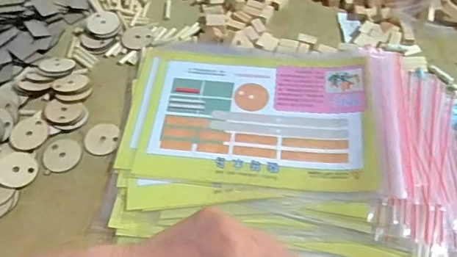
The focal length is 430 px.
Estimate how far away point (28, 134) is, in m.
0.398
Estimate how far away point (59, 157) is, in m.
0.398
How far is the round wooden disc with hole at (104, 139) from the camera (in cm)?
40.9
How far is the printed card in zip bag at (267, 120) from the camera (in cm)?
40.4
